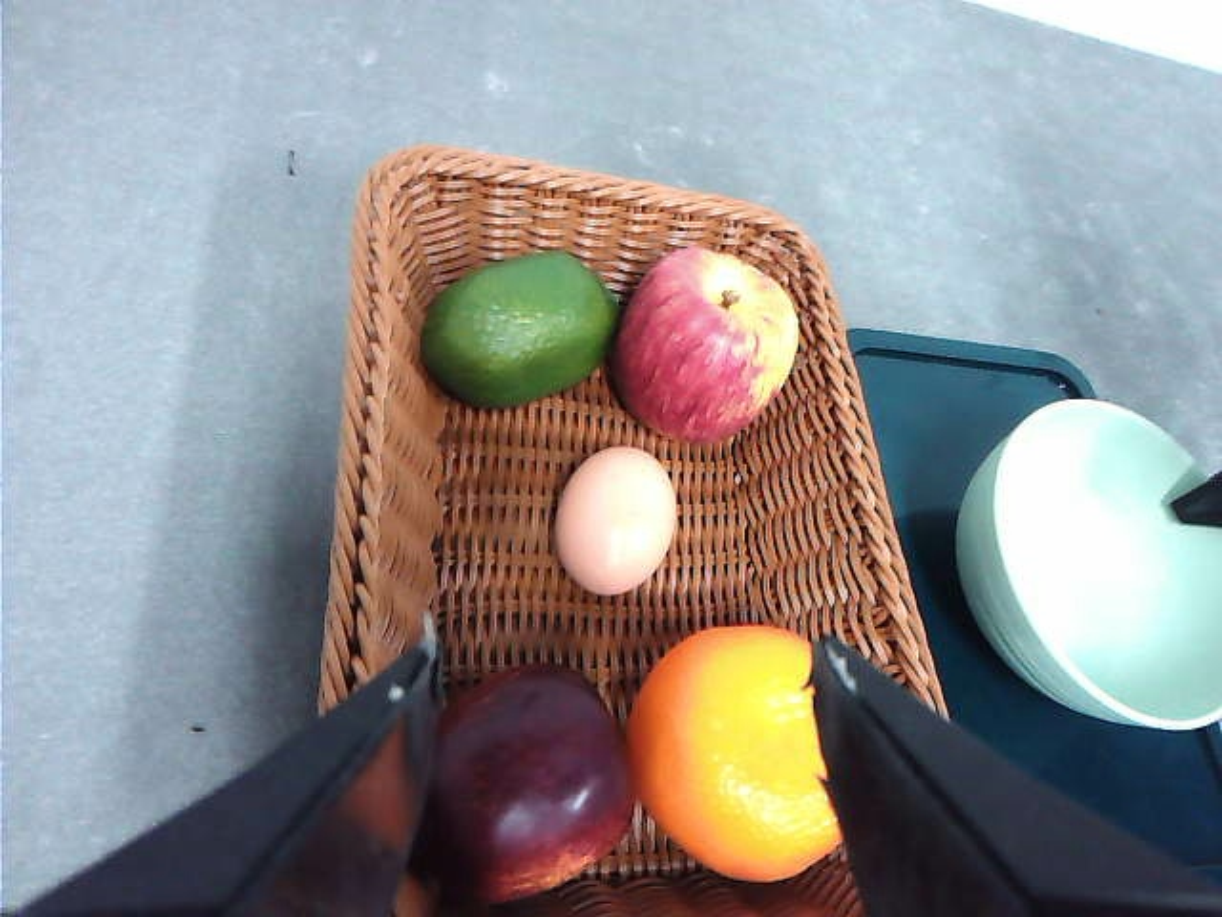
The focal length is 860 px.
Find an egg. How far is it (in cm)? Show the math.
Position in the image: (617, 511)
Endpoints: (582, 587), (649, 453)
Apparent size = √((649 − 582)² + (587 − 453)²) = 150 px
True size ≈ 5.6 cm
Distance = focal length × true size ÷ apparent size = 860 × 5.6 ÷ 150 = 32.1 cm
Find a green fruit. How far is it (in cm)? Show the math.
Position in the image: (510, 335)
Endpoints: (424, 362), (611, 296)
Apparent size = √((611 − 424)² + (362 − 296)²) = 198 px
True size ≈ 7.7 cm
Distance = focal length × true size ÷ apparent size = 860 × 7.7 ÷ 198 = 33.4 cm
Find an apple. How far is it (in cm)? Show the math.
Position in the image: (707, 342)
Endpoints: (658, 431), (747, 267)
Apparent size = √((747 − 658)² + (431 − 267)²) = 187 px
True size ≈ 7.5 cm
Distance = focal length × true size ÷ apparent size = 860 × 7.5 ÷ 187 = 34.5 cm
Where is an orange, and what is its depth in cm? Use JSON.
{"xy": [722, 740], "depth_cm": 26.0}
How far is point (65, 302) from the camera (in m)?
0.335
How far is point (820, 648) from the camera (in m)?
0.124
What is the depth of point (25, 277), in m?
0.335
